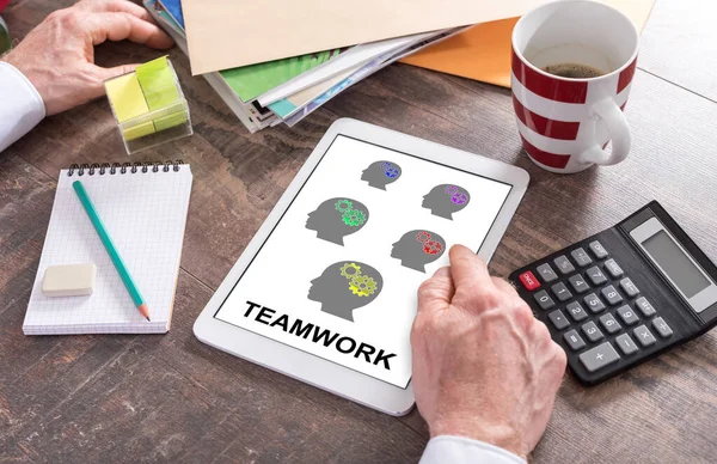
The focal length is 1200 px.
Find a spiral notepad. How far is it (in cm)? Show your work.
Location: (135, 238)
Endpoints: (71, 333), (158, 163)
Size in the image = √((158 - 71)² + (333 - 163)²) = 191 px
Physical size ≈ 15.3 cm
Distance from the camera = focal length · physical size / size in the image = 1200 · 15.3 / 191 = 96.1 cm
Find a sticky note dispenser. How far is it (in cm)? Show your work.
Location: (148, 105)
Endpoints: (143, 63), (154, 146)
Size in the image = √((154 - 143)² + (146 - 63)²) = 84 px
Physical size ≈ 7.0 cm
Distance from the camera = focal length · physical size / size in the image = 1200 · 7.0 / 84 = 100.0 cm
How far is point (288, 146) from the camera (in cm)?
101.8
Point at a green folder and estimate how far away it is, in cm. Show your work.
Location: (273, 73)
Endpoints: (230, 86), (345, 49)
Size in the image = √((345 - 230)² + (86 - 49)²) = 121 px
Physical size ≈ 10.4 cm
Distance from the camera = focal length · physical size / size in the image = 1200 · 10.4 / 121 = 103.1 cm
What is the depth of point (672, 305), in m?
0.878
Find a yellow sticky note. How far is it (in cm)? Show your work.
Location: (129, 103)
Endpoints: (118, 77), (140, 136)
Size in the image = √((140 - 118)² + (136 - 77)²) = 63 px
Physical size ≈ 5.3 cm
Distance from the camera = focal length · physical size / size in the image = 1200 · 5.3 / 63 = 101.0 cm
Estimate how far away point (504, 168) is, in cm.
98.1
